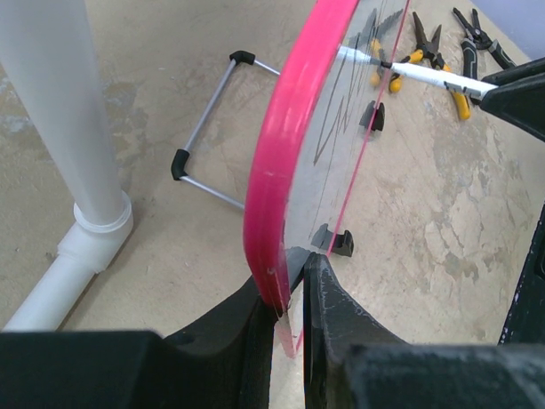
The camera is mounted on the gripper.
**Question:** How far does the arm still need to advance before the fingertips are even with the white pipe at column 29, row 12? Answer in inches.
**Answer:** about 0.7 inches

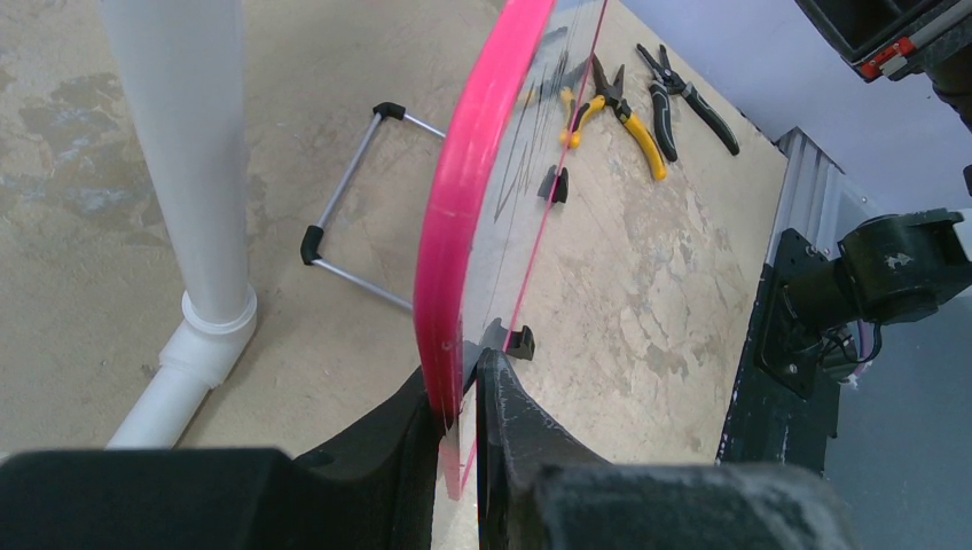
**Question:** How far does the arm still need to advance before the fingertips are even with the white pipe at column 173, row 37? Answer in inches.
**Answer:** about 1.0 inches

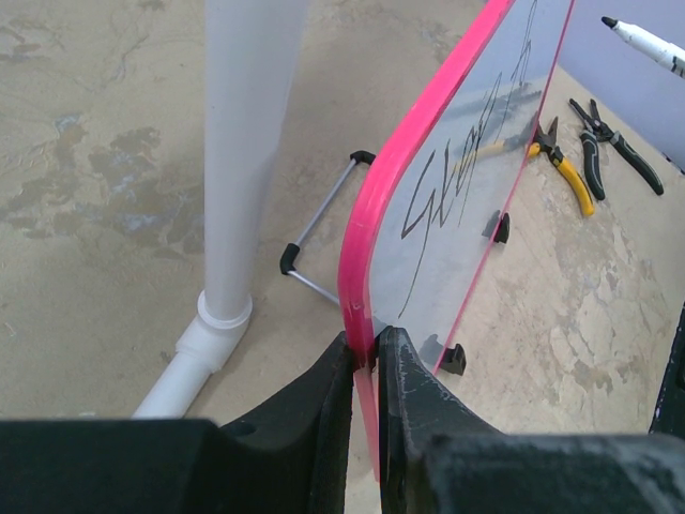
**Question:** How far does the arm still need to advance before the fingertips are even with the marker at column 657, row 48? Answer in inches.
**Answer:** about 5.4 inches

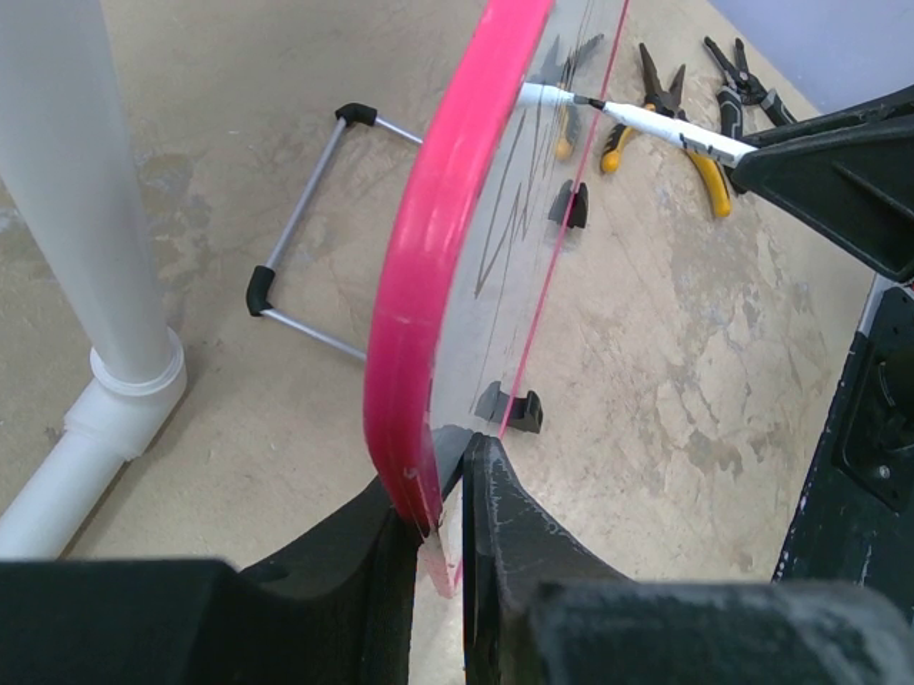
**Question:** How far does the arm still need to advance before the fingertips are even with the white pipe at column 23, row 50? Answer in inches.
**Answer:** about 0.8 inches

